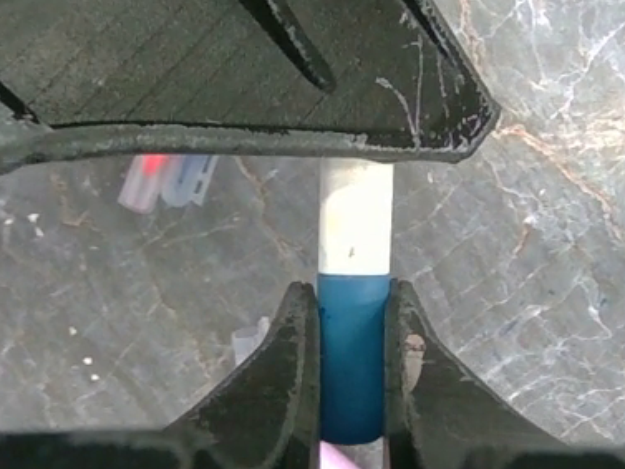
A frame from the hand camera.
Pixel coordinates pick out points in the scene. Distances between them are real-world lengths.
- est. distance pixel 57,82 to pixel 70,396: 24.0 cm
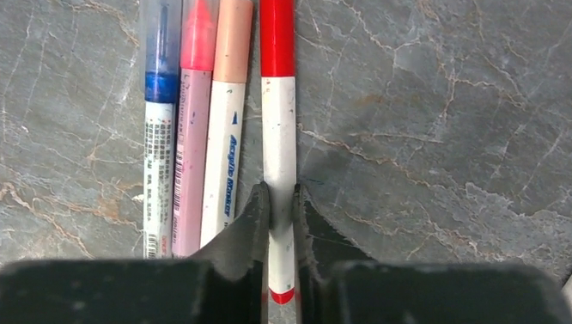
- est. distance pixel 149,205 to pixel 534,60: 15.7 cm
